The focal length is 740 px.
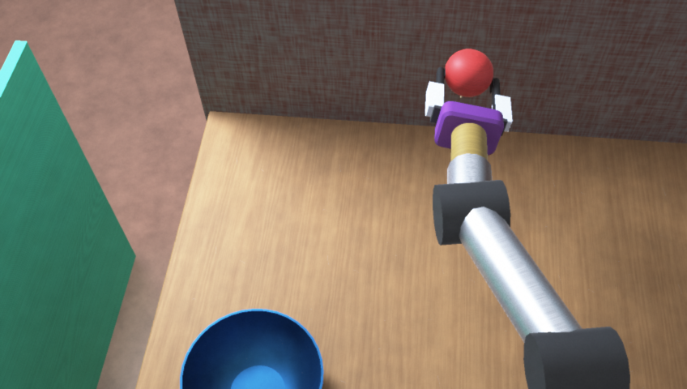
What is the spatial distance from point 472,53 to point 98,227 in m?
0.986

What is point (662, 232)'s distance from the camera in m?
1.171

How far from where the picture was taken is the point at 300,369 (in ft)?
3.400

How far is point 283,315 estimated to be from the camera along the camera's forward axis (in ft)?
3.365

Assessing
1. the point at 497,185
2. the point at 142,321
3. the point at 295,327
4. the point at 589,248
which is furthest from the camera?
the point at 142,321

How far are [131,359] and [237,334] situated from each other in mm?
767

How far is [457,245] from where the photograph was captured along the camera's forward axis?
116.6cm

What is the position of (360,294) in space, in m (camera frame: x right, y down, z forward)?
(0.025, 0.151, 1.121)

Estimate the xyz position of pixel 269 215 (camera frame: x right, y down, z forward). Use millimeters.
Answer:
(-120, 33, 1204)

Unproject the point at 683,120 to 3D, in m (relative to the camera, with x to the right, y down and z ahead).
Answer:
(0.557, -0.122, 1.222)

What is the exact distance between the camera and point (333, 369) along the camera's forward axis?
3.466 feet

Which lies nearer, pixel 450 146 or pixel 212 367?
pixel 450 146

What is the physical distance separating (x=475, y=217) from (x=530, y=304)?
12.1cm

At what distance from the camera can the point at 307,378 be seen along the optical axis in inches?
40.25

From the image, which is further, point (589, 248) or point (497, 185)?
point (589, 248)

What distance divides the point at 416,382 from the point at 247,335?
24.7cm

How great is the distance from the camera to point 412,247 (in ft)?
3.822

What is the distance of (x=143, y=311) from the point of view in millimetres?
1782

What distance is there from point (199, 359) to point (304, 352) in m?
0.143

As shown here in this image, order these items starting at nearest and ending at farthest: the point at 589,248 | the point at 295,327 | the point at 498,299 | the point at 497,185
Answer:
the point at 498,299 < the point at 497,185 < the point at 295,327 < the point at 589,248

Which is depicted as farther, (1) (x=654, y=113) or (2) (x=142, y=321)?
(2) (x=142, y=321)

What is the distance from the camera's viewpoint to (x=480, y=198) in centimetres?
77.5

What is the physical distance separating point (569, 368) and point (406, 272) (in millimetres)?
533
